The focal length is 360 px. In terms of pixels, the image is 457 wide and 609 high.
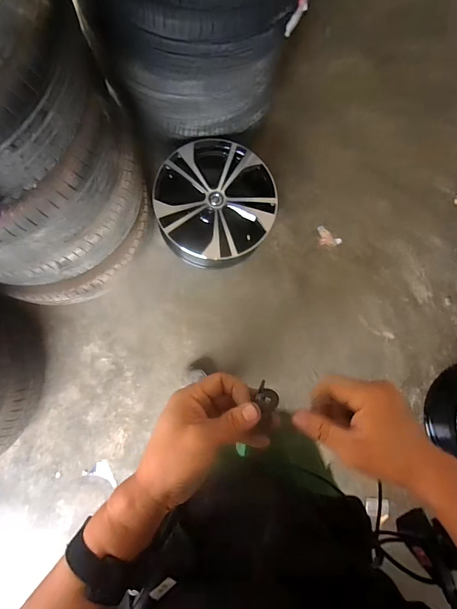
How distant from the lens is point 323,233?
4.717ft

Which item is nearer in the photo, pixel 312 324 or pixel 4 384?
pixel 4 384

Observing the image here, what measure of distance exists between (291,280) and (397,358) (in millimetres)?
517

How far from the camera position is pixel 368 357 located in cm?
141.6

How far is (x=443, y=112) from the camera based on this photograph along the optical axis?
151.0cm

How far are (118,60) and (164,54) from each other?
0.20m

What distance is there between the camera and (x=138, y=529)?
30.4 cm

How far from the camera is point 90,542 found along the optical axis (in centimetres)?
29.8

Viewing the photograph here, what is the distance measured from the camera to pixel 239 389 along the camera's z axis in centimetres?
35.2

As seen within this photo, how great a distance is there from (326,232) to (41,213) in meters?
1.05

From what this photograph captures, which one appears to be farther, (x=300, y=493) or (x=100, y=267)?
(x=100, y=267)

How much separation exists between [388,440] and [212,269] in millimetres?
1138

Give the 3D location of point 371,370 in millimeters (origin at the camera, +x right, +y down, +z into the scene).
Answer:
(561, 259, 1404)

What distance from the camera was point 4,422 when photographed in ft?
3.48

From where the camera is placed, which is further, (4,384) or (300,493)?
(4,384)

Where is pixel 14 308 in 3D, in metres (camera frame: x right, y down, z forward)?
(-0.697, 0.014, 1.169)

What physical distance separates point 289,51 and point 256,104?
505mm

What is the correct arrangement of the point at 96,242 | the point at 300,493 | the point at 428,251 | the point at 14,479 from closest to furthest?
the point at 300,493 → the point at 96,242 → the point at 14,479 → the point at 428,251

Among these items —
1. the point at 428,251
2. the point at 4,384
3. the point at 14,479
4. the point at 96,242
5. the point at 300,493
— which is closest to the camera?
the point at 300,493

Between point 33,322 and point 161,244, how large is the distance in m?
0.53

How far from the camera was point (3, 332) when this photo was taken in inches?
43.53

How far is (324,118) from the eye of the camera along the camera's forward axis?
1.65m

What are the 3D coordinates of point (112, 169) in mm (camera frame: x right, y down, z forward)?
(-290, -338, 896)
